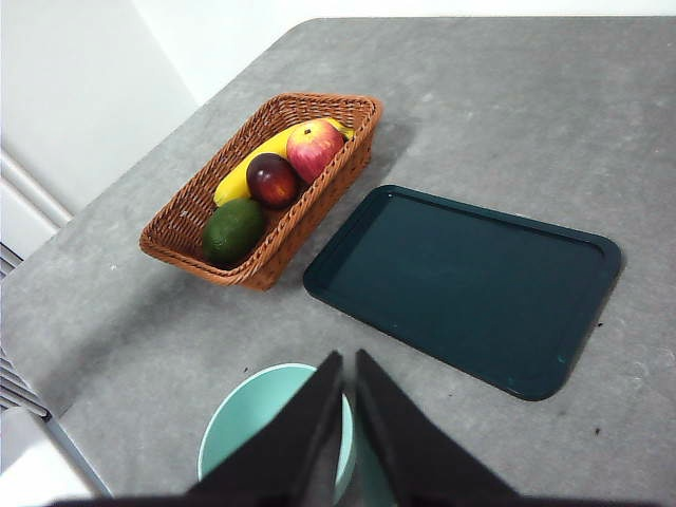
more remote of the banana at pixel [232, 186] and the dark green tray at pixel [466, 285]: The banana.
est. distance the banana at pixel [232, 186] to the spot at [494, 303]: 338 mm.
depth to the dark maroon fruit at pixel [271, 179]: 543 mm.
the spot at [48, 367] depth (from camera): 554 mm.
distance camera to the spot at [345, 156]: 522 mm.
